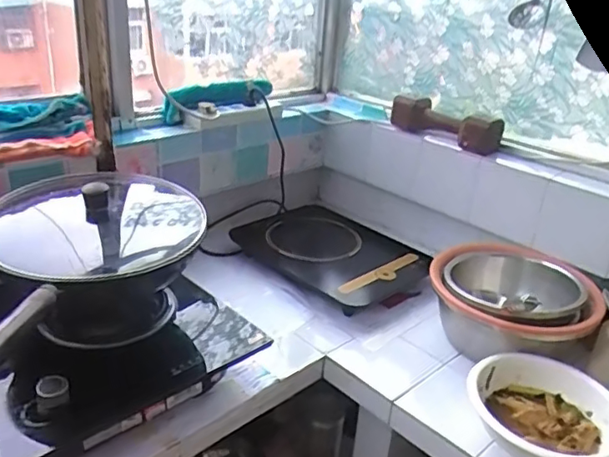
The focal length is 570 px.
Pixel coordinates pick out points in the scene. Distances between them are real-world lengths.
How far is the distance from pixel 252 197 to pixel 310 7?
19.18 inches

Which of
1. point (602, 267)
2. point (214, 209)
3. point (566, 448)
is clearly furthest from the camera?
point (214, 209)

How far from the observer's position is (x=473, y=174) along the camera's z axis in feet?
4.034

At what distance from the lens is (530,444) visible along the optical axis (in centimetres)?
80.9

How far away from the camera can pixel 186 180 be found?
48.73 inches

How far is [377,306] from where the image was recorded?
1.139m

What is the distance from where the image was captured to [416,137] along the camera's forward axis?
129.7 centimetres

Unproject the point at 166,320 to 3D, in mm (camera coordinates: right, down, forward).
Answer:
(-219, 146, 908)

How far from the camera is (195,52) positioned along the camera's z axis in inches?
55.20

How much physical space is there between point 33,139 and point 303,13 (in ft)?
2.384

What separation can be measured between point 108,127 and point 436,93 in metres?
0.738

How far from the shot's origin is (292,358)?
39.92 inches

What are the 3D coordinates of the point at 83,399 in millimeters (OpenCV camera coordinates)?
(-283, 220, 734)

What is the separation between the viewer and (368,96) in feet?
4.829

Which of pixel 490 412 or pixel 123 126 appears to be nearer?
pixel 490 412

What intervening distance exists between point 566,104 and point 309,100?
632 mm

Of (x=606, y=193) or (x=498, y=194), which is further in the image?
(x=498, y=194)

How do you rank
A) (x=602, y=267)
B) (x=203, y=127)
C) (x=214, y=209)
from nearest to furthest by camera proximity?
1. (x=602, y=267)
2. (x=203, y=127)
3. (x=214, y=209)

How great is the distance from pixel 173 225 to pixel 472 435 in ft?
2.064

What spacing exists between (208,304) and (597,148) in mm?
962

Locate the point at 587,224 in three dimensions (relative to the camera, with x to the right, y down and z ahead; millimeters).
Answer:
(530, -7, 1071)

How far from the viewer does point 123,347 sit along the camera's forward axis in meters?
0.860
